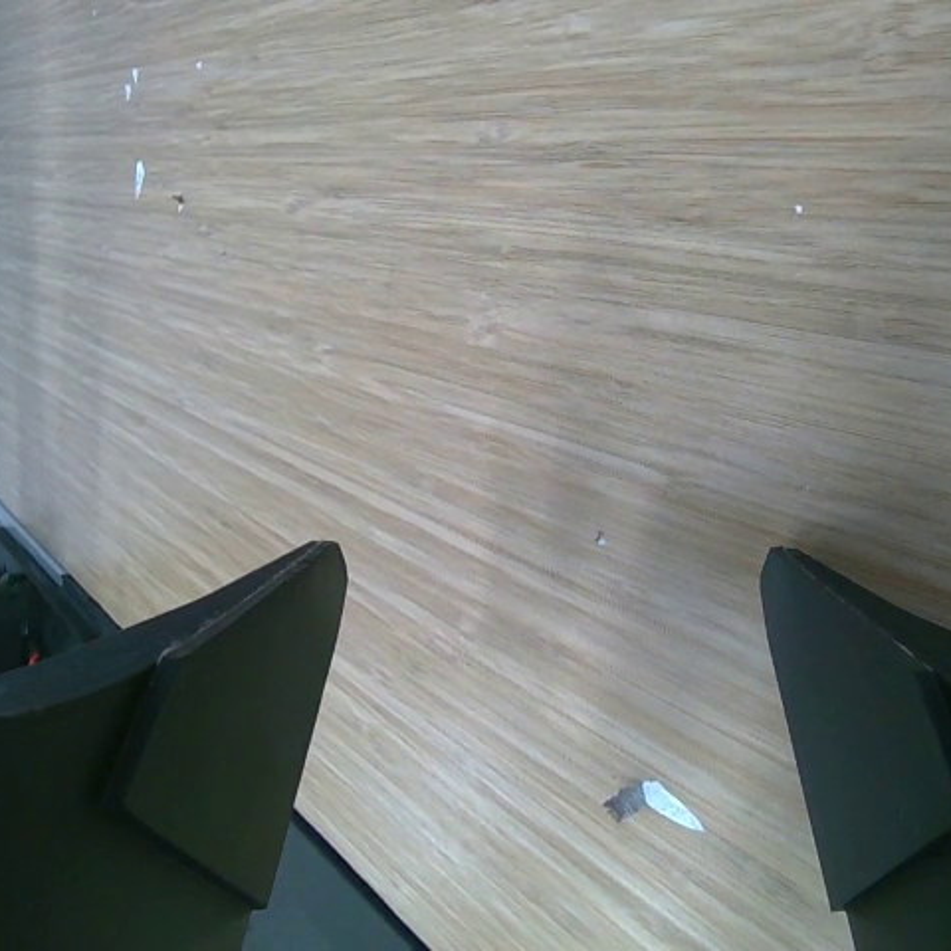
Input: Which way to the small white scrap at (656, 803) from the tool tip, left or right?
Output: The side of the gripper that the small white scrap at (656, 803) is on is the right.
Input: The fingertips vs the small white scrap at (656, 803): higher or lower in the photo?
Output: In the photo, the fingertips appear higher than the small white scrap at (656, 803).
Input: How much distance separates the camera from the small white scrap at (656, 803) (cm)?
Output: The distance between the lens and the small white scrap at (656, 803) is 17.6 cm.
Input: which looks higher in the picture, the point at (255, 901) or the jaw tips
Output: In the picture, the jaw tips appear higher than the point at (255, 901).
